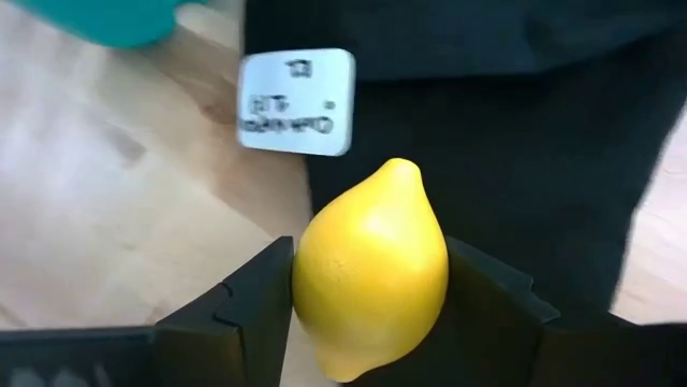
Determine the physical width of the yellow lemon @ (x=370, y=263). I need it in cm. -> About 4.4 centimetres, judging by the image.
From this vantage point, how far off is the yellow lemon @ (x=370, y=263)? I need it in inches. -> Its depth is about 3.3 inches.
